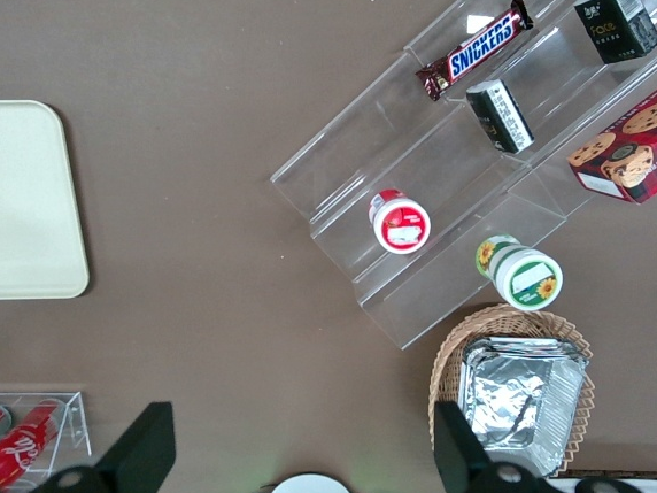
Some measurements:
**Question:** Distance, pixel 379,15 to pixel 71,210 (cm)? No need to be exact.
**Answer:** 45 centimeters.

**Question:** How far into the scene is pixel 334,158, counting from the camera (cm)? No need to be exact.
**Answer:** 58 centimeters.

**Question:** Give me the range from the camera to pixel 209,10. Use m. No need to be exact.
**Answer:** 0.52 meters.

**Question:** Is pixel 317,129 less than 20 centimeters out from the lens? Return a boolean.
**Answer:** False

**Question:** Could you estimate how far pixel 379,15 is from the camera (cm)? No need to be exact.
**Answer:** 53 centimeters.

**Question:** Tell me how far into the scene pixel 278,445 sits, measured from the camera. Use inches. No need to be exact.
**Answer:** 28 inches.

